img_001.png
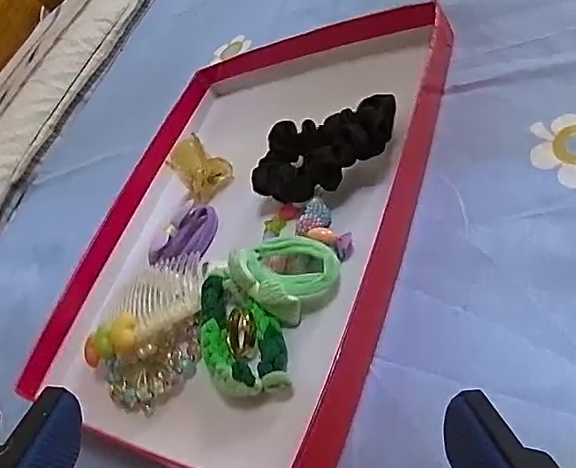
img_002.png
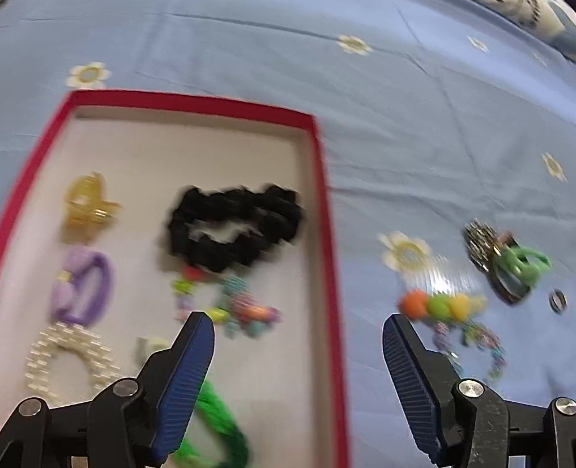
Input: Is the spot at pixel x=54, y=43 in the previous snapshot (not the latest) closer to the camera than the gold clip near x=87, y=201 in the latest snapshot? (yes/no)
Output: no
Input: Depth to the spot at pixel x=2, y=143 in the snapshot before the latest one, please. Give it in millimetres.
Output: 608
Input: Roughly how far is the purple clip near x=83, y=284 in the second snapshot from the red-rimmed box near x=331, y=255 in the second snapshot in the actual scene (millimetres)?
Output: 153
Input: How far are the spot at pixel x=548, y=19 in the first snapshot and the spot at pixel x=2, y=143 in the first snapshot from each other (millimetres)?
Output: 613
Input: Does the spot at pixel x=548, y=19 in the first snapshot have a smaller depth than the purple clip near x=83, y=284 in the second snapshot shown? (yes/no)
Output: no
